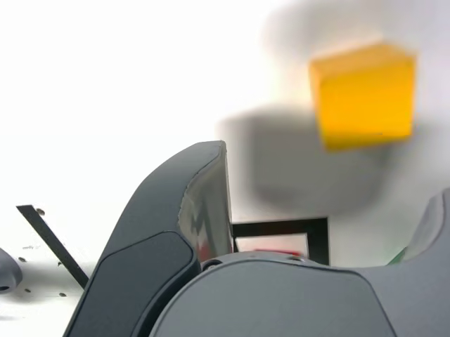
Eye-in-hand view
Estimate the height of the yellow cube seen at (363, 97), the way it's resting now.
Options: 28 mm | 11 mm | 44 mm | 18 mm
44 mm
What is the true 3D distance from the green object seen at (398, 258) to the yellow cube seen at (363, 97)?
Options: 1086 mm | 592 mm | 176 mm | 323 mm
176 mm
